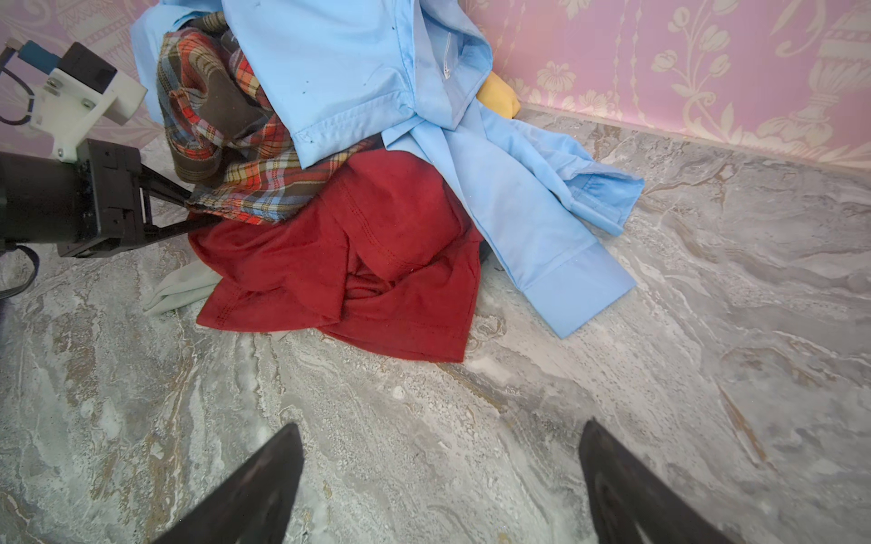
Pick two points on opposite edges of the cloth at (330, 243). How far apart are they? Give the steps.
Physical size ≈ 25.6 cm
Opposite edges: (215, 225), (480, 267)
Apparent size = √((480 − 215)² + (267 − 225)²) = 268 px
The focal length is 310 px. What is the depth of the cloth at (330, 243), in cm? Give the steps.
Depth = focal length × physical size ÷ apparent size = 310 × 25.6 ÷ 268 = 29.6 cm
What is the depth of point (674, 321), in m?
0.270
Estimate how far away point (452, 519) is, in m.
0.217
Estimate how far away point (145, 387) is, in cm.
28.5
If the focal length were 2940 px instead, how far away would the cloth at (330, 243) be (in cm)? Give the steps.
Depth = focal length × physical size ÷ apparent size = 2940 × 25.6 ÷ 268 = 280.8 cm
